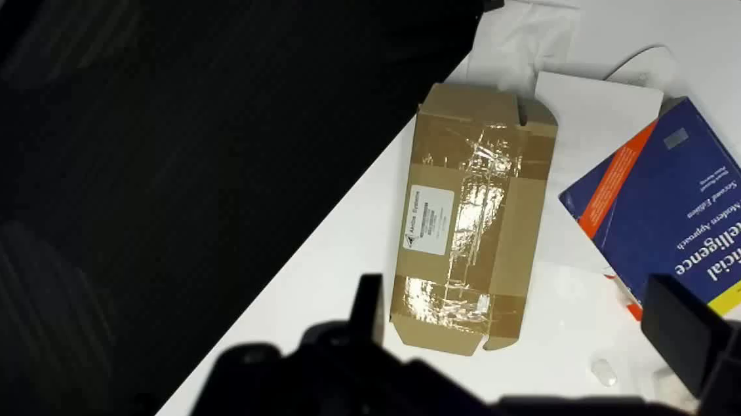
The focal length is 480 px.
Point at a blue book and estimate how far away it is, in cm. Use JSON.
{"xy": [680, 190], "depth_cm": 54.4}
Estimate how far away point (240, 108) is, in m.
1.272
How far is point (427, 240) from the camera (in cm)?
53.5
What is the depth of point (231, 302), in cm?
140.4
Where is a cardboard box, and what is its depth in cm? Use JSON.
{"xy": [471, 222], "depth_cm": 52.6}
